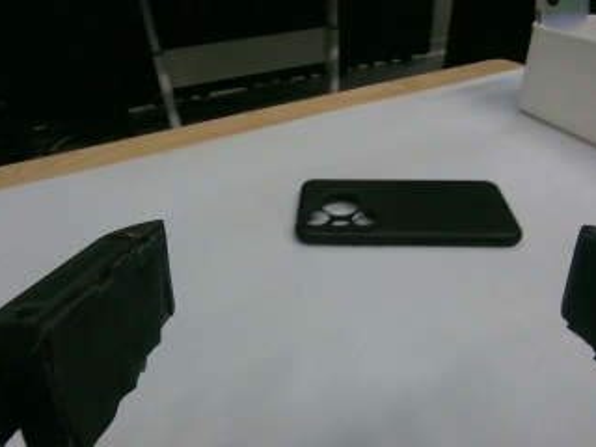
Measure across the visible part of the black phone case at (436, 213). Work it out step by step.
Physical size ≈ 16.0 cm
Edges: (298, 213), (511, 213)
Size in pixels = 511 − 298 = 213 px
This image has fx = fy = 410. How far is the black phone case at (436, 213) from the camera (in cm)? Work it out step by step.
Depth = focal length × physical size / size in pixels = 410 × 16.0 / 213 = 30.8 cm
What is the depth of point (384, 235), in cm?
28.7
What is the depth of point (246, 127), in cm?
49.8
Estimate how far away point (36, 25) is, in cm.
142.5
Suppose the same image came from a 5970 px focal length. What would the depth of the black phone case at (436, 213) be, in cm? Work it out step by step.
Depth = focal length × physical size / size in pixels = 5970 × 16.0 / 213 = 448.5 cm
